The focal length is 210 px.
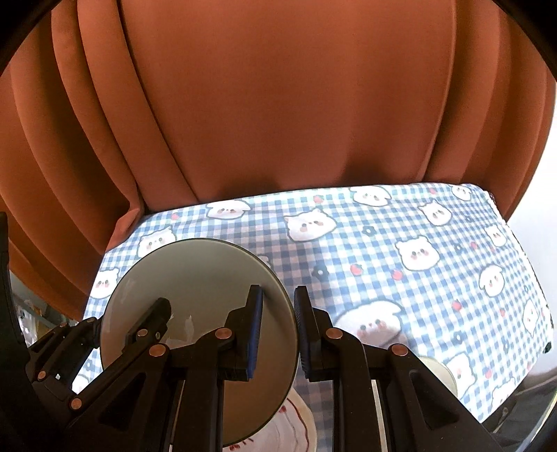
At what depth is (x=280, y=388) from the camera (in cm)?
8.9

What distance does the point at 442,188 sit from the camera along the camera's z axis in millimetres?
467

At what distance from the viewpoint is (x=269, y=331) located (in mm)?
115

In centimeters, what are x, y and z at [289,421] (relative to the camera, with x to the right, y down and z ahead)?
(1.3, 19.9, 17.0)

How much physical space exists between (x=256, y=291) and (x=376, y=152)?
453 millimetres

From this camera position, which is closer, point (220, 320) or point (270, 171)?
point (220, 320)

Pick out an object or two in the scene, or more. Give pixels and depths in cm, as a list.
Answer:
- orange curtain (279, 104): 33.0 cm

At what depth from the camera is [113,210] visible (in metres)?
0.468

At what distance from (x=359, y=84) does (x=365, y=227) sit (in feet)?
0.944

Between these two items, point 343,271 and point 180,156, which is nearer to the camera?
point 343,271

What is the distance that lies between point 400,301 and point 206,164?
449 millimetres

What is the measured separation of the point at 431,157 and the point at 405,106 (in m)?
0.205

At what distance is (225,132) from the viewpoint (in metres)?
0.360

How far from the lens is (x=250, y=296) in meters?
0.104

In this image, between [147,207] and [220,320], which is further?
[147,207]

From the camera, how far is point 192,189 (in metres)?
0.459

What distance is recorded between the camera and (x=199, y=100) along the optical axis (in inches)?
11.71

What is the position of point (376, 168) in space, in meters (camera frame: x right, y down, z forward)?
(0.240, -0.170, 0.460)
